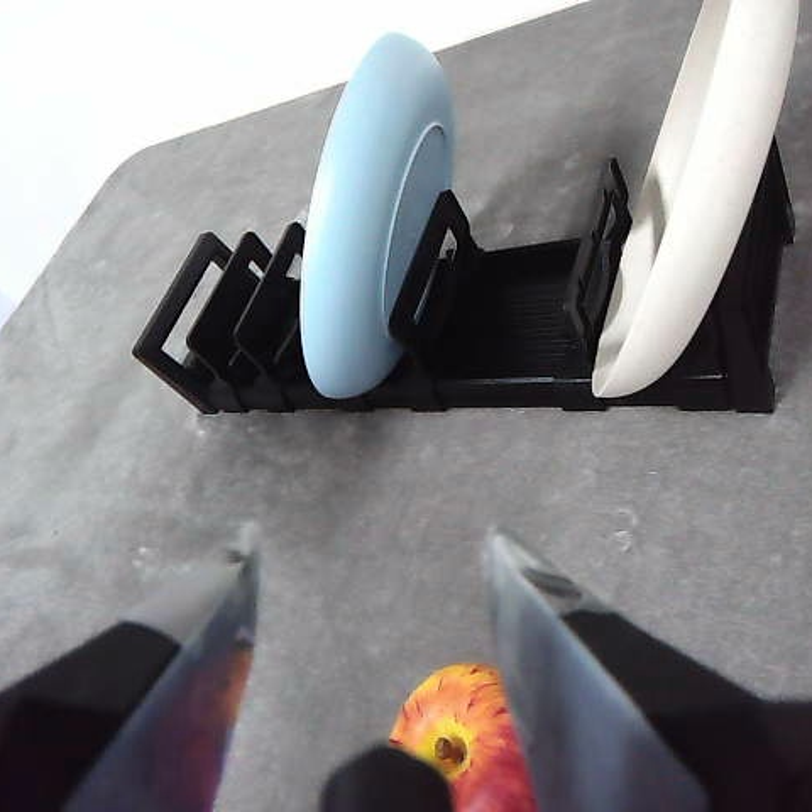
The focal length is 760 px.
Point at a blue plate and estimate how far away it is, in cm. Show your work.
Pixel: (386, 159)
Endpoints: (321, 391), (422, 47)
Span in the image = √((422 - 321)² + (391 - 47)²) = 359 px
Real span ≈ 17.9 cm
Distance from the camera = focal length × real span / span in the image = 760 × 17.9 / 359 = 37.9 cm
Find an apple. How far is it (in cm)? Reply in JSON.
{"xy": [454, 723], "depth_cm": 28.4}
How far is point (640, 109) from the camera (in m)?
0.524
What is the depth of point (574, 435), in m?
0.403
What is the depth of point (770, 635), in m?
0.303
